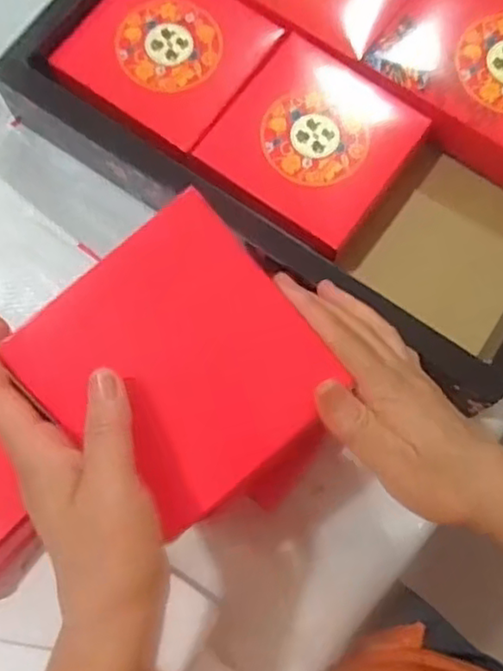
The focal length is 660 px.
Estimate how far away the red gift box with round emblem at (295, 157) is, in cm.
51.0
